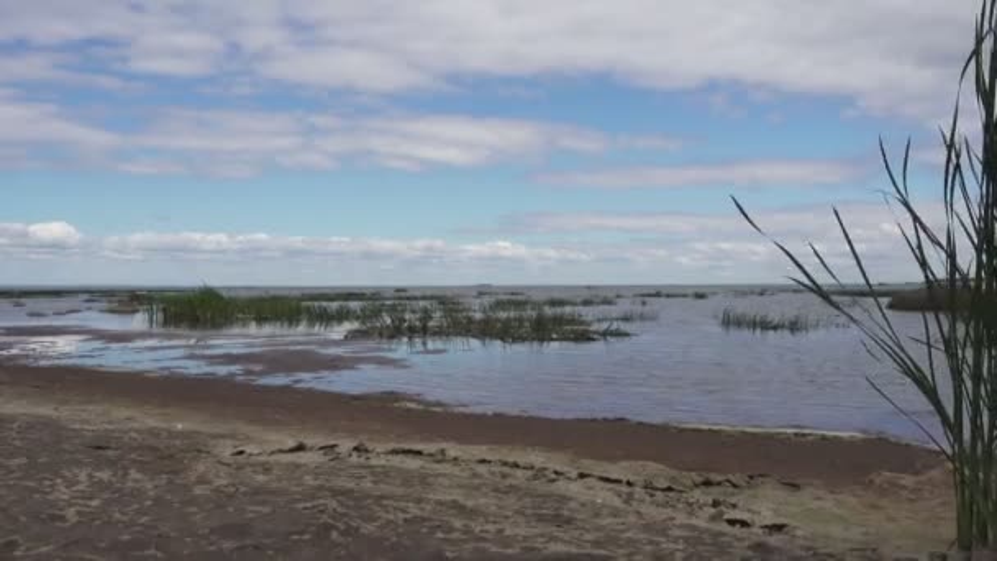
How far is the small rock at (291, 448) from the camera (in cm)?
960.2
